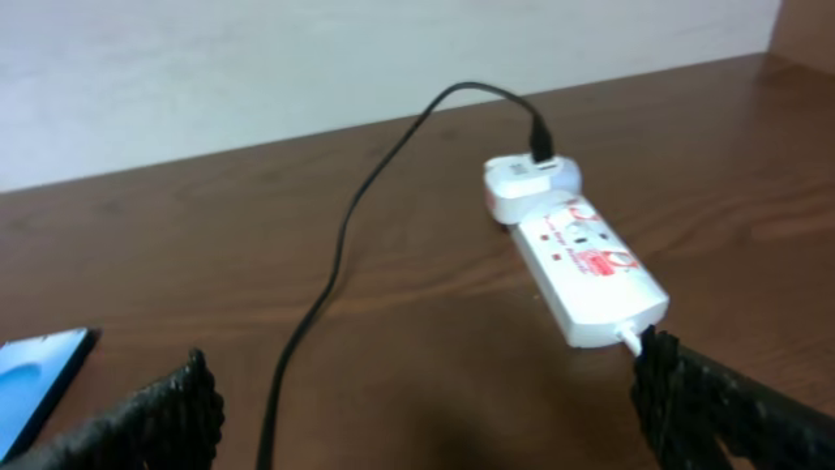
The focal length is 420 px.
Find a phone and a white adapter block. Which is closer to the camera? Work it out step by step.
Phone: at (42, 359), depth ≈ 31.2 cm
White adapter block: at (607, 299), depth ≈ 25.2 cm
Depths: 25.2 < 31.2
Closer: white adapter block
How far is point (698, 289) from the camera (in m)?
0.280
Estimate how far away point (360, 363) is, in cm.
27.3
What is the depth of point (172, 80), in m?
0.529
